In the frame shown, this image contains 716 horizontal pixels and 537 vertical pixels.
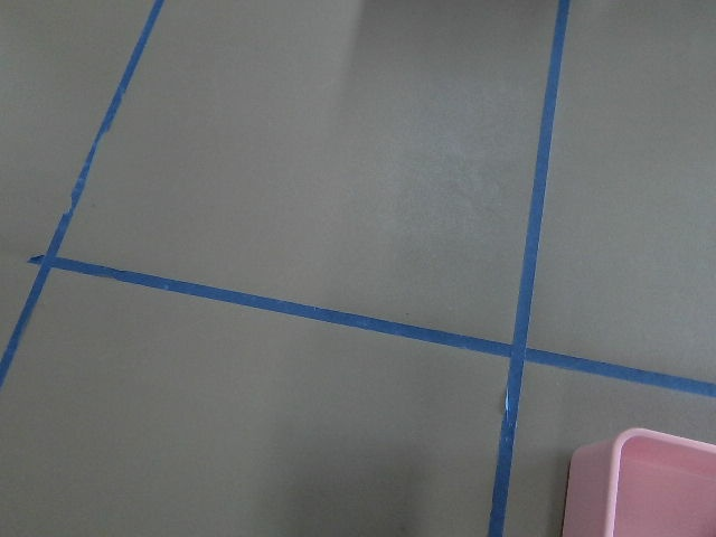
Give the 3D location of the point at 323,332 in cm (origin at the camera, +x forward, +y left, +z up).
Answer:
(41.0, 2.8, -5.2)

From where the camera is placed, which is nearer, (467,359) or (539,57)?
(467,359)

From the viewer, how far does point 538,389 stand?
0.384 m

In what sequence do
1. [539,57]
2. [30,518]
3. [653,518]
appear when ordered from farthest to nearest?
[539,57]
[30,518]
[653,518]

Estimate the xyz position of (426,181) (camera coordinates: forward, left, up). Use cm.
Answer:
(44.5, -5.8, 7.3)

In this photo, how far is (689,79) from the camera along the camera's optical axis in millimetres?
454

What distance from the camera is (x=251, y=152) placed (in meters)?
0.468

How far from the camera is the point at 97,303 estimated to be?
43.5 centimetres

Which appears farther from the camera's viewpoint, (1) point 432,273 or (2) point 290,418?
(1) point 432,273

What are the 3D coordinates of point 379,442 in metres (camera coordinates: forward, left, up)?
(0.382, -0.015, -0.130)

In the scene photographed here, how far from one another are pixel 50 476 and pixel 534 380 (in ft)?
1.223

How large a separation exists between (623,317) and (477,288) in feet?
0.366

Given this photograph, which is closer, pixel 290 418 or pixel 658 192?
pixel 290 418

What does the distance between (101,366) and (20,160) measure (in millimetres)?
224

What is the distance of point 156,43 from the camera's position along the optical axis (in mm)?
518

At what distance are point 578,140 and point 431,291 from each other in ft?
0.610

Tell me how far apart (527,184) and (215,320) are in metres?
0.283

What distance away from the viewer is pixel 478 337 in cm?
40.0

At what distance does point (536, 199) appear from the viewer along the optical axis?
0.431 meters

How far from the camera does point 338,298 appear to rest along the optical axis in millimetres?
418

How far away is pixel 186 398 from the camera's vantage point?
402mm

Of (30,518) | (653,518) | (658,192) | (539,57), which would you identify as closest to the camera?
(653,518)

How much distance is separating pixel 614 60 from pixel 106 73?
482mm
